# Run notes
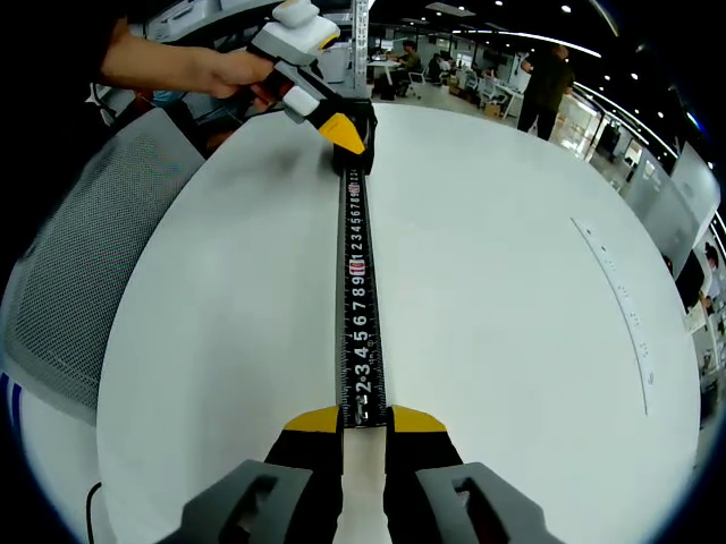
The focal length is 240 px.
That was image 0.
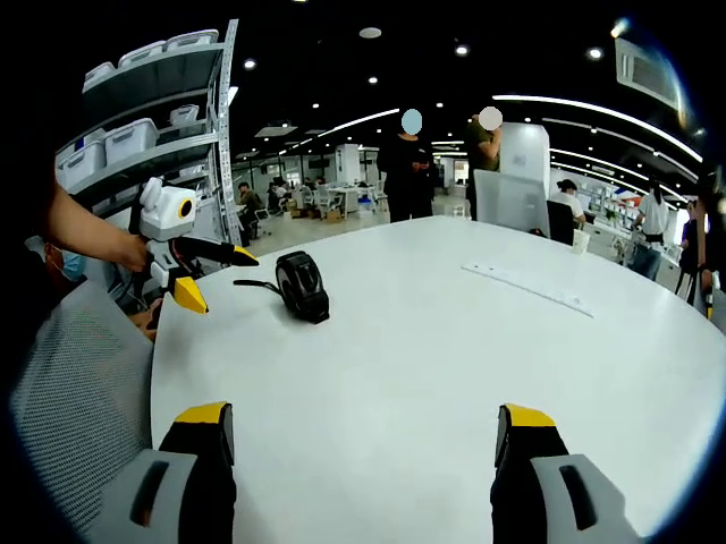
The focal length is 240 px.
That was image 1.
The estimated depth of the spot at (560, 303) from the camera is 0.315 meters.
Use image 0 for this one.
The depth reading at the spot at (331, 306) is 0.160 meters.
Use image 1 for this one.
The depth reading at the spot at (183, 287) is 0.181 meters.
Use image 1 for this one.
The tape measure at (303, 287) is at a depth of 0.309 meters.
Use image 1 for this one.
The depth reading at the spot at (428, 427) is 0.169 meters.
